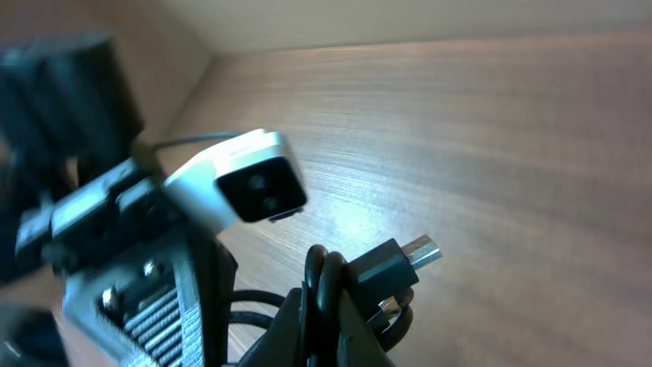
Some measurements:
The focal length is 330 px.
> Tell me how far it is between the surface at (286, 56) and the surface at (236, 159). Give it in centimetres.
Going straight from the surface at (286, 56) to the surface at (236, 159) covers 61cm.
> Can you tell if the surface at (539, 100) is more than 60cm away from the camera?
No.
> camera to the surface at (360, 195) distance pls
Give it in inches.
The z-distance from the camera to the surface at (360, 195) is 18in.
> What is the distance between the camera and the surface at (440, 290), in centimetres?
The z-distance from the camera to the surface at (440, 290) is 34cm.
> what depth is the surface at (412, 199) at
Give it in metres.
The camera sees the surface at (412, 199) at a depth of 0.41m.
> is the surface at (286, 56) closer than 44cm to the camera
No.
